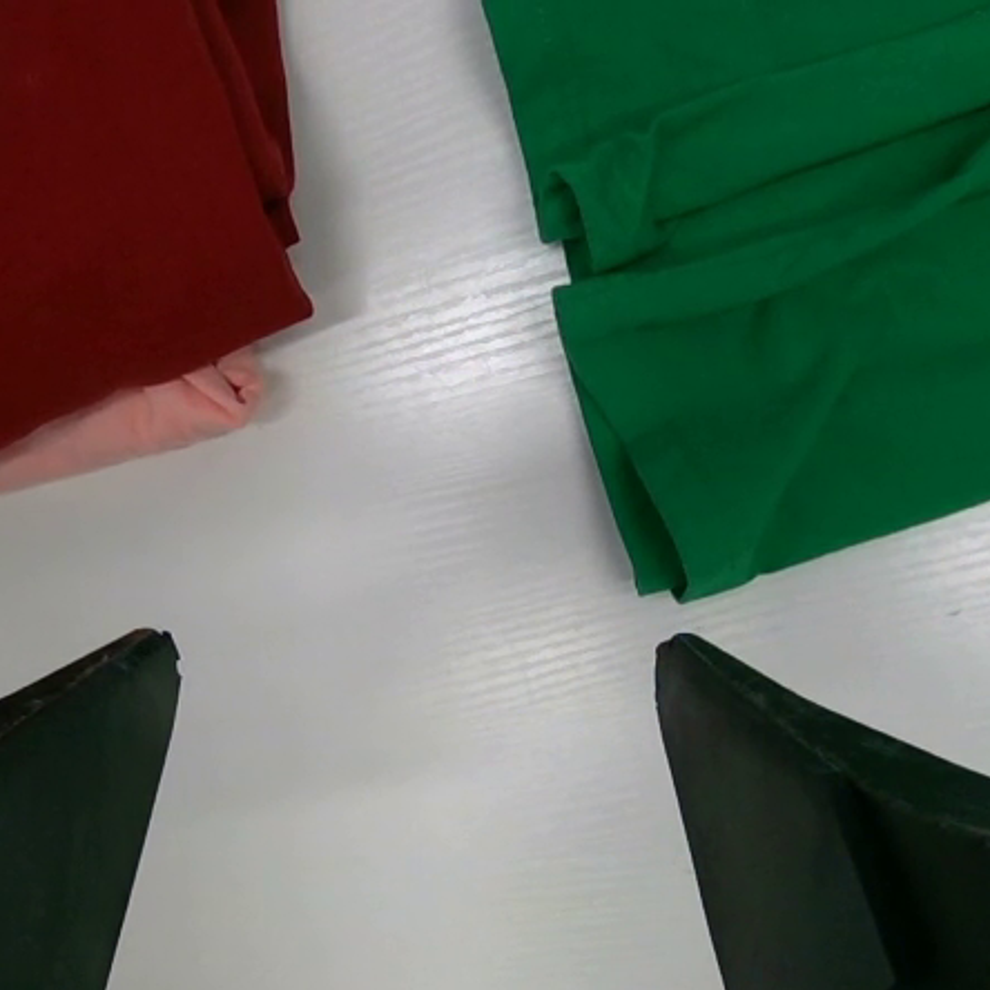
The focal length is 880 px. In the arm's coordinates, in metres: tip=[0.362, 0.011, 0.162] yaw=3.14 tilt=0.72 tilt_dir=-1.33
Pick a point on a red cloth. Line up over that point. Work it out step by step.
Red cloth: at (3, 210)
Spot straight below the gripper: (523, 513)
Gap right in the image: about -0.134 m
Gap up in the image: about 0.091 m
Image right, in the arm's axes = (cos(yaw), sin(yaw)) = (cos(3.14), sin(3.14)) = (-1.000, 0.002)
Image up, in the arm's axes = (-sin(yaw), cos(yaw)) = (-0.002, -1.000)
Move = gap right * image right + gap up * image up = -0.134 * (-1.000, 0.002) + 0.091 * (-0.002, -1.000) = (0.134, -0.091) m
Target = tip + move = (0.362, 0.011) + (0.134, -0.091) = (0.496, -0.080) m
Length of the move = sqrt(0.134^2 + (-0.091)^2) = 0.162 m
Already lined up (within 0.02 m)? 0.162 >= 0.02, so no
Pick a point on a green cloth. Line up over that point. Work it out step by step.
Green cloth: at (855, 224)
Spot straight below the gripper: (523, 513)
Gap right in the image: about 0.092 m
Gap up in the image: about 0.084 m
Image right, in the arm's axes = (cos(yaw), sin(yaw)) = (cos(3.14), sin(3.14)) = (-1.000, 0.002)
Image up, in the arm's axes = (-sin(yaw), cos(yaw)) = (-0.002, -1.000)
Move = gap right * image right + gap up * image up = 0.092 * (-1.000, 0.002) + 0.084 * (-0.002, -1.000) = (-0.092, -0.084) m
Target = tip + move = (0.362, 0.011) + (-0.092, -0.084) = (0.270, -0.073) m
Length of the move = sqrt((-0.092)^2 + (-0.084)^2) = 0.125 m
Already lined up (within 0.02 m)? 0.125 >= 0.02, so no
